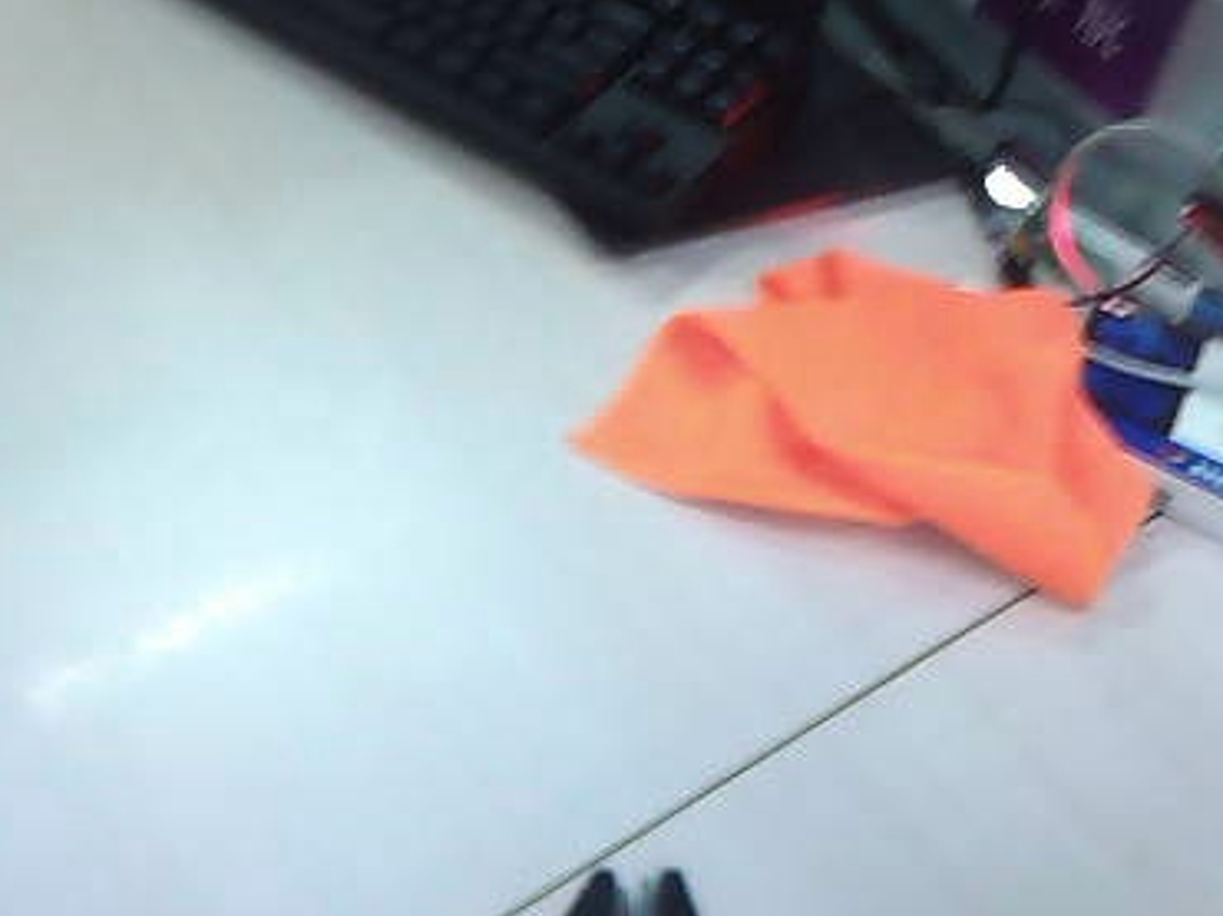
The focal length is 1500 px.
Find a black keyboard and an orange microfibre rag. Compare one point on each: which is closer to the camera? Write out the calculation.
Black keyboard: pixel (537, 44), depth ≈ 71.6 cm
Orange microfibre rag: pixel (880, 395), depth ≈ 60.9 cm
Compare the depths: 60.9 < 71.6
Answer: orange microfibre rag
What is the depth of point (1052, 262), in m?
0.719
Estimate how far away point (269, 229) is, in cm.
65.1
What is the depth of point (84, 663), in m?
0.488
